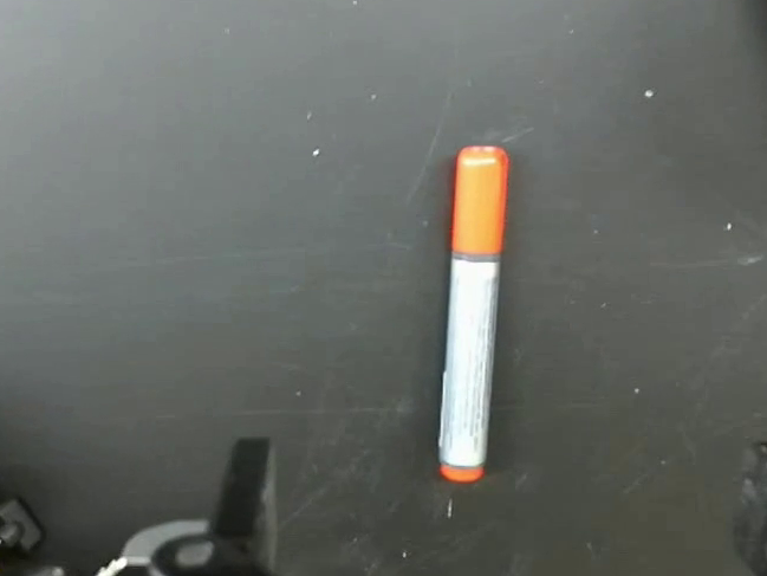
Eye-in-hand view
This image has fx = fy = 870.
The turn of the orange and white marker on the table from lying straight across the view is 88°.
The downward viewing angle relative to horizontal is 75°.
